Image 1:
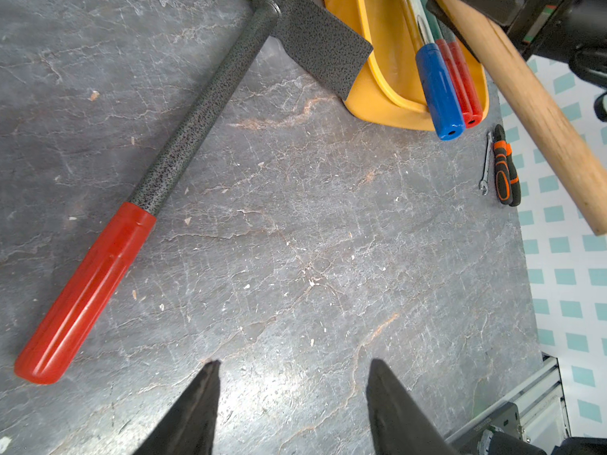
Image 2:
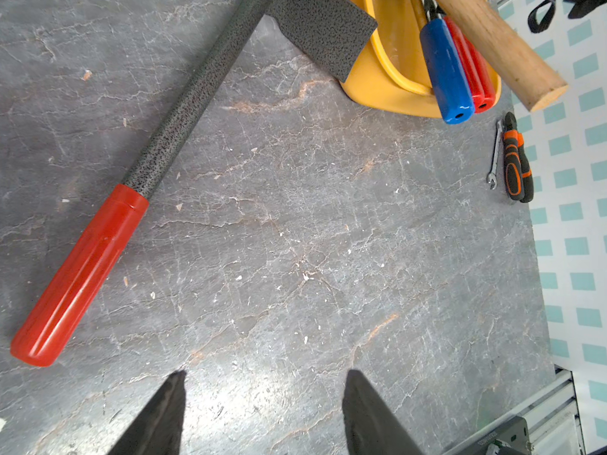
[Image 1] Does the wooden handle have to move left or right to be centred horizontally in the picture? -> left
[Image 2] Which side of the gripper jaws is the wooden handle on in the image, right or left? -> right
